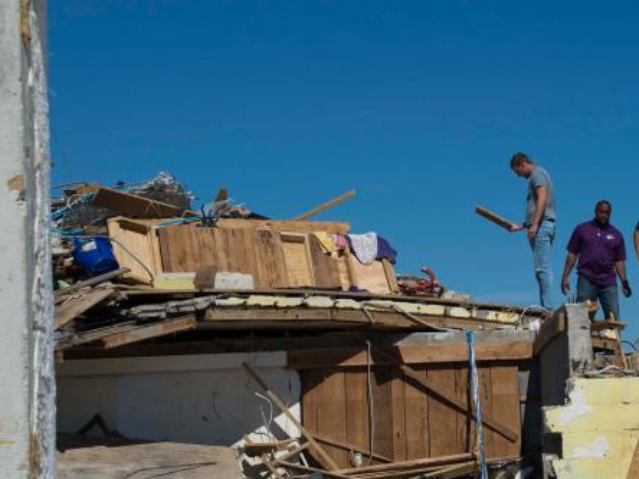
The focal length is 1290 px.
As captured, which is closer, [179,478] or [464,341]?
[179,478]

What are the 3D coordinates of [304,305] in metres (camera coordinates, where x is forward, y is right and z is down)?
(14.45, -0.16, 0.74)

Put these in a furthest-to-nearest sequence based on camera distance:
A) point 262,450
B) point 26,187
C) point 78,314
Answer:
1. point 262,450
2. point 78,314
3. point 26,187

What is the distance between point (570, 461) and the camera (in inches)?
489

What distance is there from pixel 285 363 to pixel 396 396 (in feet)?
4.48

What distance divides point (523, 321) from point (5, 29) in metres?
12.6

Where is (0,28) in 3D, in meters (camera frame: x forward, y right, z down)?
(3.85, -0.91, -0.61)

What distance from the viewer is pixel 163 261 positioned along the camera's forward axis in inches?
595

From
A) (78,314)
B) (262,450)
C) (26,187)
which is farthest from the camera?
(262,450)

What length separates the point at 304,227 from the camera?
1670 cm

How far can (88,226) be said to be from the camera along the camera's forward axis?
56.1ft

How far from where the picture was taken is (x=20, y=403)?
3777mm

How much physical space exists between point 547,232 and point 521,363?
7.24 ft

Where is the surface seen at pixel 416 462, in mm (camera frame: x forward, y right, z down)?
(15031, 1131, 2599)

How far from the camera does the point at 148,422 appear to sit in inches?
589

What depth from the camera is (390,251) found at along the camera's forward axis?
56.4 ft

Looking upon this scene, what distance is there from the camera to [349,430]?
50.4 ft

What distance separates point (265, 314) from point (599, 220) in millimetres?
3834

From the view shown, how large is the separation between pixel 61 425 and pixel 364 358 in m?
3.51

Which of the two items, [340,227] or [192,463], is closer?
[192,463]

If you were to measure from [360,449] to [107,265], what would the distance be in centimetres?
372

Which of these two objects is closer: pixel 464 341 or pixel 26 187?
pixel 26 187

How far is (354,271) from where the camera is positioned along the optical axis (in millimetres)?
16620
